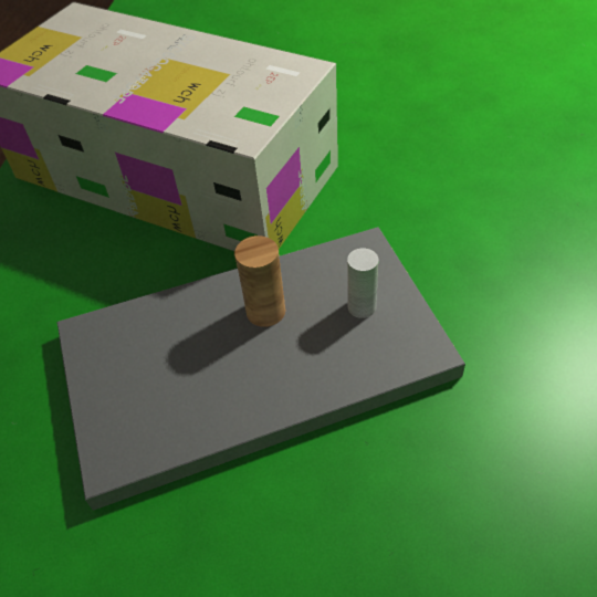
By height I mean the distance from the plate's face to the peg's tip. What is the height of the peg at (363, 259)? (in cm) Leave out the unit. 3.8
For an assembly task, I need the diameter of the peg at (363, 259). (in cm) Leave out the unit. 1.6
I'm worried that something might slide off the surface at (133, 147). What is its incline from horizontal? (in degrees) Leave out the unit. 90
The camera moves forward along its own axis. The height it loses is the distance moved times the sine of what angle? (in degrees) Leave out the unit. 50
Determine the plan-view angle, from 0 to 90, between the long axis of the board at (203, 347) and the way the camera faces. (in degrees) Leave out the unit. 75
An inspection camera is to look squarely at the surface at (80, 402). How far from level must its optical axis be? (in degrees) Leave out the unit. 90
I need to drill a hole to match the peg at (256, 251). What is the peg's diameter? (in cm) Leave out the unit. 2.1
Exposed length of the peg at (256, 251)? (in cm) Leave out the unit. 4.7
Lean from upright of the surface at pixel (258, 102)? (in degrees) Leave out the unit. 90
